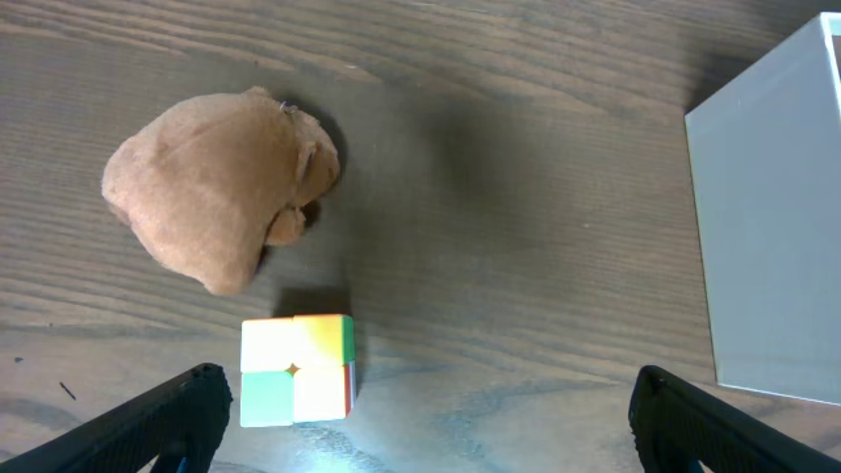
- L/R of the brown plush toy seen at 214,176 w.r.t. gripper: Left.
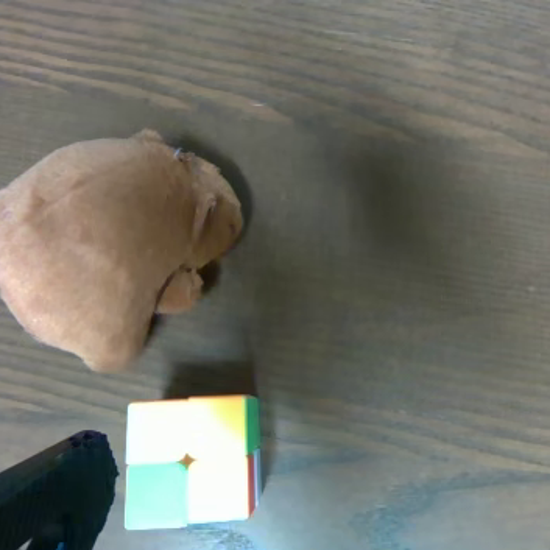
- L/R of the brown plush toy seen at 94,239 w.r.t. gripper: Left.
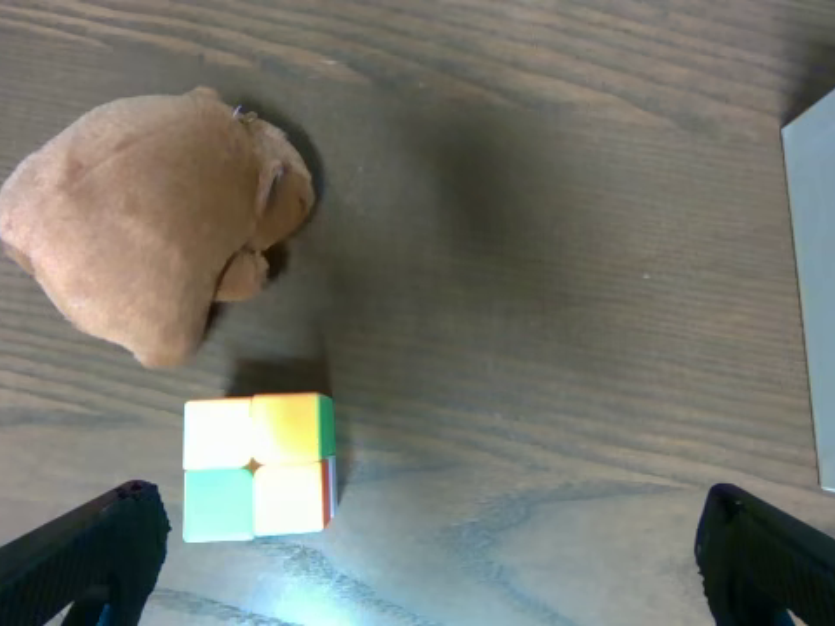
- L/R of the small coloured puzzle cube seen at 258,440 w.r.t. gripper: Left.
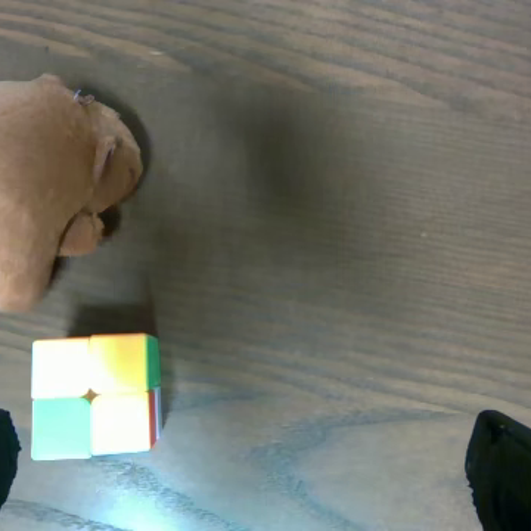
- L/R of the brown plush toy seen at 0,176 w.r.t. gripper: Left.
